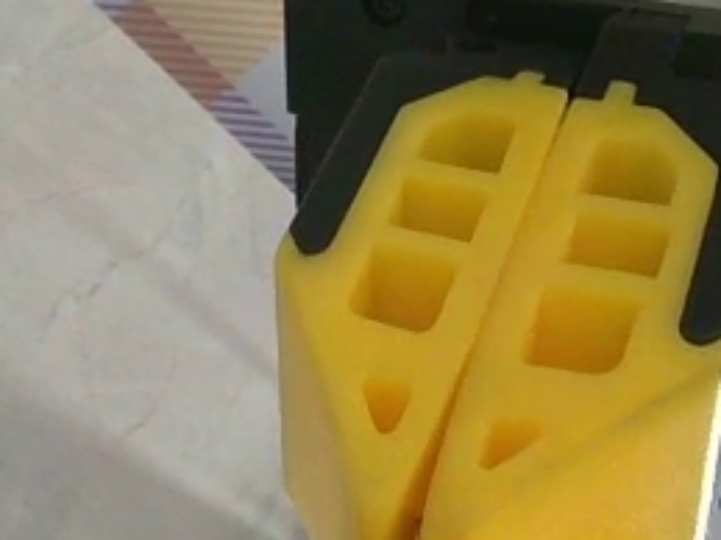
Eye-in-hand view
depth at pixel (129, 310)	57.3cm
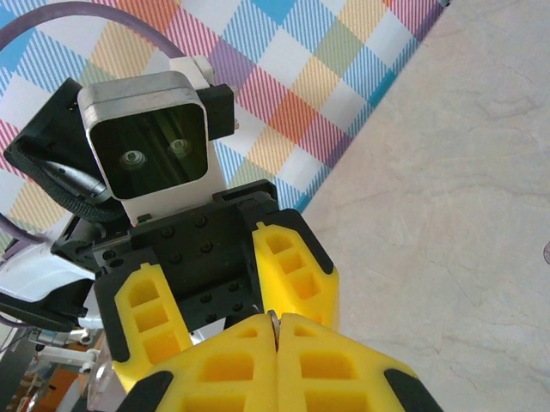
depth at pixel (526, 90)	44.6cm
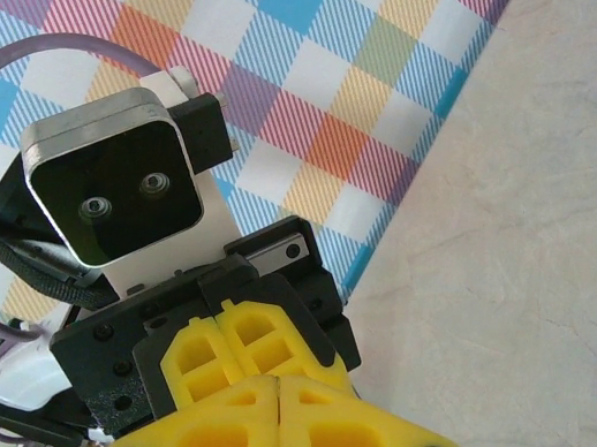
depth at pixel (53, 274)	21.4cm
